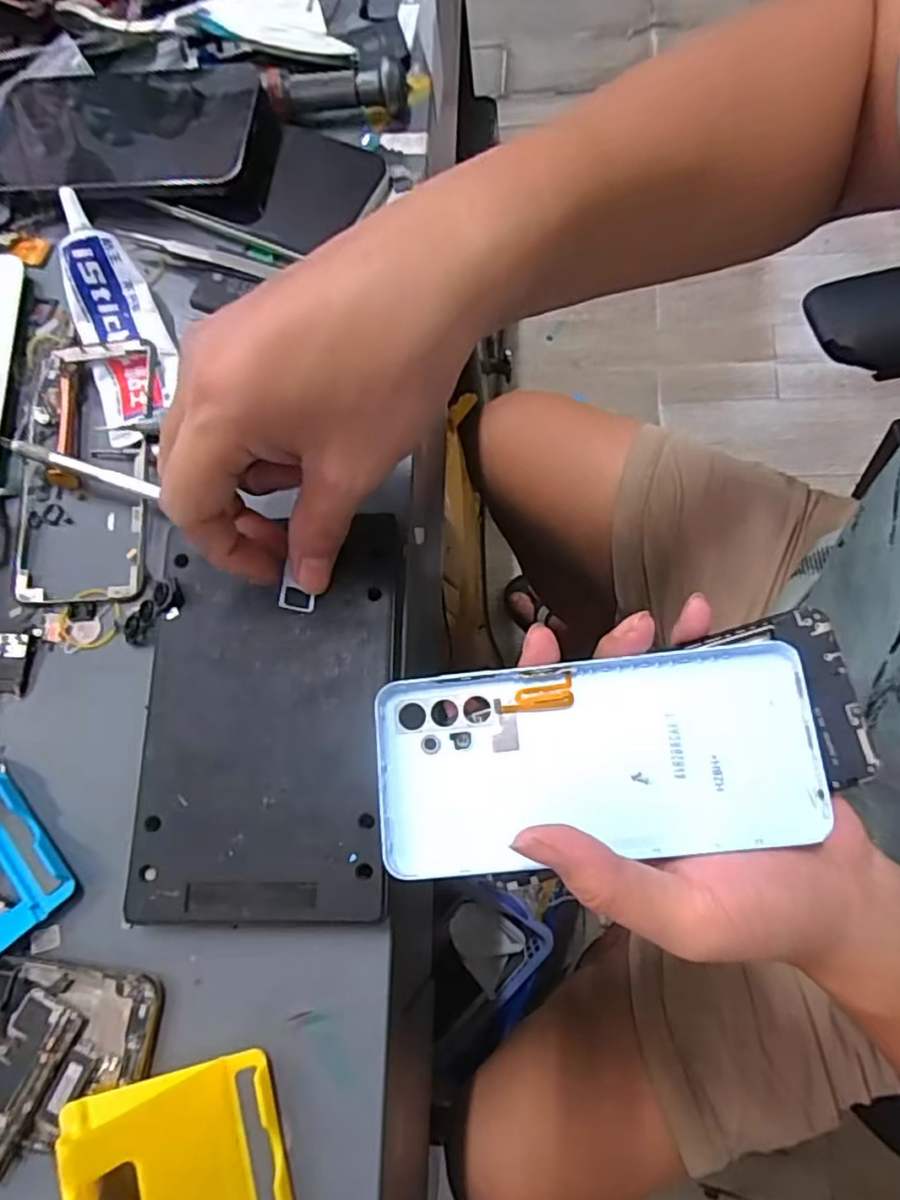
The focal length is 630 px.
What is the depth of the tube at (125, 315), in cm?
32.7
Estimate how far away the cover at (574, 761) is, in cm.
24.1
